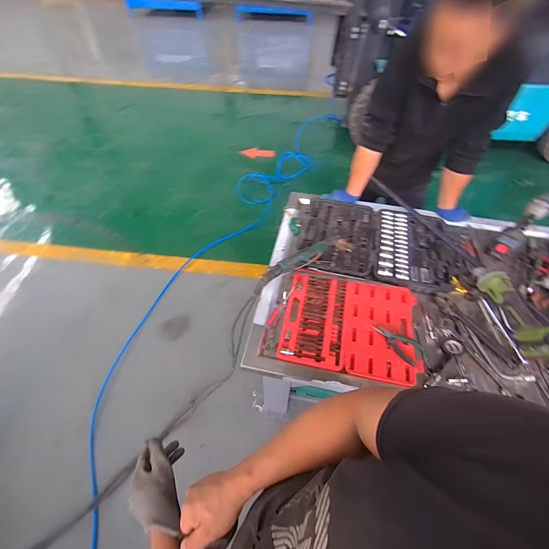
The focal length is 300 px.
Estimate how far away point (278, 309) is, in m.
0.92
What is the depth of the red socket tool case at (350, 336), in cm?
87.4
